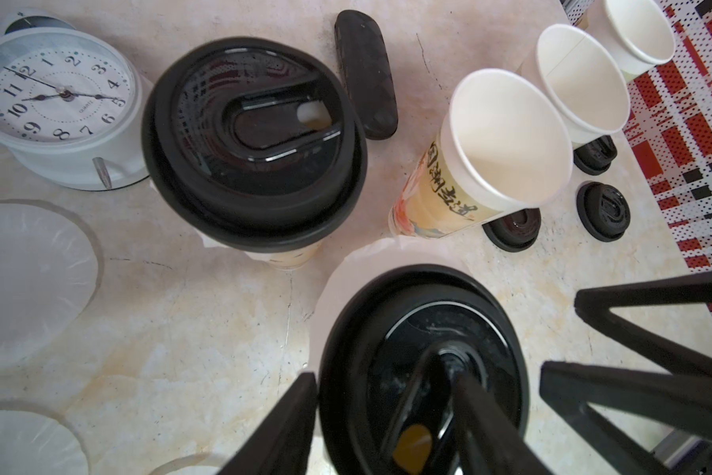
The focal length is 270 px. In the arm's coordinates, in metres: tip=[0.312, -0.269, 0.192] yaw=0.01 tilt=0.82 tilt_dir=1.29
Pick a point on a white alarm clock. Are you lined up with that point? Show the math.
White alarm clock: at (72, 88)
Spot straight below the gripper: (384, 385)
Offset right in the image ≈ -0.220 m
Offset up in the image ≈ 0.190 m
Image right, in the arm's axes = (cos(yaw), sin(yaw)) = (cos(0.01), sin(0.01)) = (1.000, 0.010)
Image up, in the arm's axes = (-sin(yaw), cos(yaw)) = (-0.010, 1.000)
Move = offset right * image right + offset up * image up = -0.220 * (1.000, 0.010) + 0.190 * (-0.010, 1.000) = (-0.222, 0.188) m
New position = tip + move = (0.312, -0.269) + (-0.222, 0.188) = (0.090, -0.081) m
Distance to move = sqrt((-0.222)^2 + 0.188^2) = 0.291 m
Lined up (within 0.02 m)? 0.291 >= 0.02, so no
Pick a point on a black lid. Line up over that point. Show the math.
Black lid: at (602, 205)
Spot straight below the gripper: (384, 385)
Offset right in the image ≈ 0.383 m
Offset up in the image ≈ 0.174 m
Image right, in the arm's axes = (cos(yaw), sin(yaw)) = (cos(0.01), sin(0.01)) = (1.000, 0.010)
Image up, in the arm's axes = (-sin(yaw), cos(yaw)) = (-0.010, 1.000)
Move = offset right * image right + offset up * image up = 0.383 * (1.000, 0.010) + 0.174 * (-0.010, 1.000) = (0.381, 0.178) m
New position = tip + move = (0.312, -0.269) + (0.381, 0.178) = (0.693, -0.091) m
Distance to move = sqrt(0.381^2 + 0.178^2) = 0.421 m
Lined up already (within 0.02 m)? 0.421 >= 0.02, so no
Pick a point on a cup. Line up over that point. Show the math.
Cup: at (568, 65)
Spot straight below the gripper: (384, 385)
Offset right in the image ≈ 0.169 m
Offset up in the image ≈ 0.213 m
Image right, in the arm's axes = (cos(yaw), sin(yaw)) = (cos(0.01), sin(0.01)) = (1.000, 0.010)
Image up, in the arm's axes = (-sin(yaw), cos(yaw)) = (-0.010, 1.000)
Move = offset right * image right + offset up * image up = 0.169 * (1.000, 0.010) + 0.213 * (-0.010, 1.000) = (0.167, 0.215) m
New position = tip + move = (0.312, -0.269) + (0.167, 0.215) = (0.479, -0.054) m
Distance to move = sqrt(0.167^2 + 0.215^2) = 0.272 m
Lined up already (within 0.02 m)? 0.272 >= 0.02, so no
